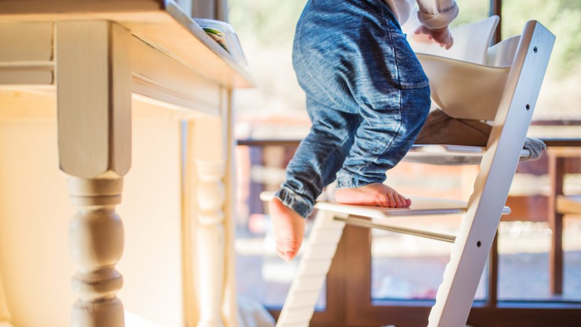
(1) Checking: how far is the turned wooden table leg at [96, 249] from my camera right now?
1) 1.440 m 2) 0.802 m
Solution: 2
